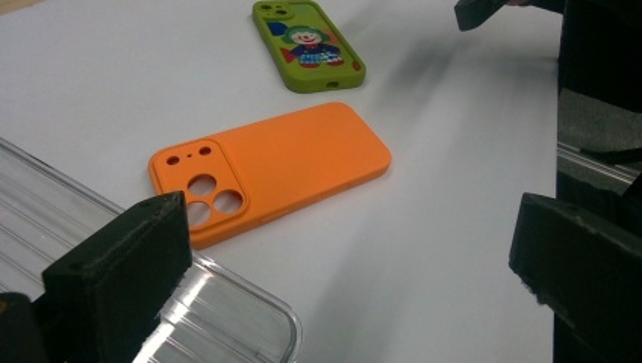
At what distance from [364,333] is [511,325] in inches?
3.28

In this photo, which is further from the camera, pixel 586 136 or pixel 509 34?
pixel 586 136

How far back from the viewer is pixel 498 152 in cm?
26.9

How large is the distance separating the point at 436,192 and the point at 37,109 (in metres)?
0.294

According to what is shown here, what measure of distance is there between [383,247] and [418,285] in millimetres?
29

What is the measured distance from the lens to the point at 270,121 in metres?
0.240

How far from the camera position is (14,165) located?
0.205 meters

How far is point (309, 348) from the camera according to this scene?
0.526ft

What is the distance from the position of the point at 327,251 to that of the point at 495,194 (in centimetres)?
13.5

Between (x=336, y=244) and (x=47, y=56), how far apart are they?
0.952 ft

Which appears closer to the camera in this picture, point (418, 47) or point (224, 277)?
point (224, 277)

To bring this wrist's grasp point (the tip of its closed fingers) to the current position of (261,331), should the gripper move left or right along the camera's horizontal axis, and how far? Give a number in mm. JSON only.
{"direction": "left", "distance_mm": 39}

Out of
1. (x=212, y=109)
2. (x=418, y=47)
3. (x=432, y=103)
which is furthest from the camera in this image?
(x=418, y=47)

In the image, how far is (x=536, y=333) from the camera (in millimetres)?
179

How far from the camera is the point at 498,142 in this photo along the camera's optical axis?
0.275 meters

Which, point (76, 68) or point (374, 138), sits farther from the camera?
point (76, 68)

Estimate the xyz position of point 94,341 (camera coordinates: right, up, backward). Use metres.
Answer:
(-0.038, -0.027, -0.054)

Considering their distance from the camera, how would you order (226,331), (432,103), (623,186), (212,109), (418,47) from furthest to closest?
(623,186)
(418,47)
(432,103)
(212,109)
(226,331)

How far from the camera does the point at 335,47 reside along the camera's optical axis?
0.315 meters

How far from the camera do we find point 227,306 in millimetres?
168

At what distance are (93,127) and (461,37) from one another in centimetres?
38.6

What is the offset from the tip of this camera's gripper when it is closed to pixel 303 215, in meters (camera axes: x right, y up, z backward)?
(-0.021, -0.014, -0.093)

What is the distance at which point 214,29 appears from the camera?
1.093ft

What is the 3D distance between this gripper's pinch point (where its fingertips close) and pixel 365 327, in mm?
89

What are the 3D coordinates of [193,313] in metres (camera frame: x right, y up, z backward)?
(-0.064, -0.066, -0.164)

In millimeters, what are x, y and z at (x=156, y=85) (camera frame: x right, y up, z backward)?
(-135, 79, -269)

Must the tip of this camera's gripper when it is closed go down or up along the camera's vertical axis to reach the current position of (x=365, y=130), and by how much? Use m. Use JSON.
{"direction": "up", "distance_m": 0.046}
